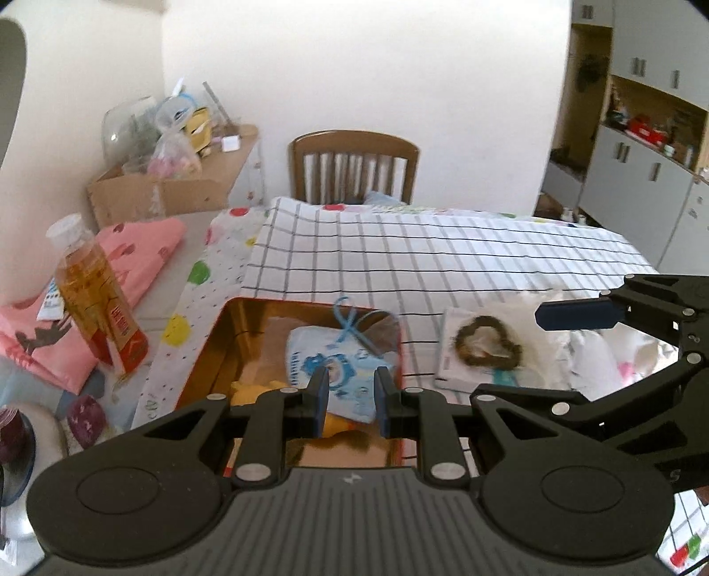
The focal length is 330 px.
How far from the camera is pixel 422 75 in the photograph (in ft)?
3.423

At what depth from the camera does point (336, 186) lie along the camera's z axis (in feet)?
4.122

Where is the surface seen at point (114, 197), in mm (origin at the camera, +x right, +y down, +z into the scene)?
(-526, -217, 578)

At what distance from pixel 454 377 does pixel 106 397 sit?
15.73 inches

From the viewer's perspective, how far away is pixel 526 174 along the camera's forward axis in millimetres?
1351

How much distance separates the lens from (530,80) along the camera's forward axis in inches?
41.41

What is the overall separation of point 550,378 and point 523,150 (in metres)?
1.347

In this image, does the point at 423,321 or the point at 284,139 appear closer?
the point at 423,321

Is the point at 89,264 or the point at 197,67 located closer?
the point at 89,264

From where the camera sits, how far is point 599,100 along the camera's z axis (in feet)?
6.547

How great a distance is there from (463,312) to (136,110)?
810 millimetres

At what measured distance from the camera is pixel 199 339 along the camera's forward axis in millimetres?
379

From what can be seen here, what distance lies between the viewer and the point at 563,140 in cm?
257.2

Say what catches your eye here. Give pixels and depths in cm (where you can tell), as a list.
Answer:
- blue cartoon face mask (346, 368): 29.2 cm
- wooden chair (355, 164): 120.0 cm
- orange drink bottle (95, 293): 26.1 cm
- checked cloth (443, 248): 56.1 cm
- brown heart-shaped hair tie (488, 344)
- red tin box (202, 355): 28.8 cm

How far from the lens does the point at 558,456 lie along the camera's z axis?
56 millimetres

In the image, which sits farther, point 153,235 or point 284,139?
point 284,139

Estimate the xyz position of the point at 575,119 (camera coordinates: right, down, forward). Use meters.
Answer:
(2.209, -1.732, 2.375)

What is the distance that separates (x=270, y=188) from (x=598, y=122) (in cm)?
272.1
